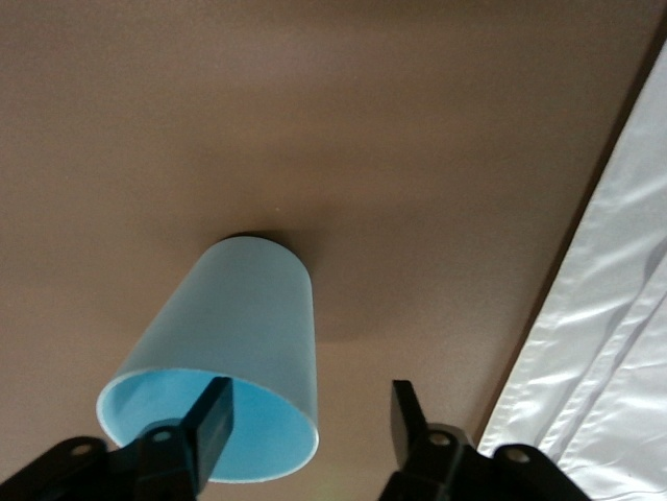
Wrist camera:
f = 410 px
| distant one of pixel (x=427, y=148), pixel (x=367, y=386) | pixel (x=367, y=386) |
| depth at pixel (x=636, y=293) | 19.9cm |
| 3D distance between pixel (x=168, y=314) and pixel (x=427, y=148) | 11.7cm |
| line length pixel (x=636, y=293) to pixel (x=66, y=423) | 38.1cm |
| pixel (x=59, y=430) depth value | 30.8cm |
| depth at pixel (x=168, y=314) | 14.4cm |
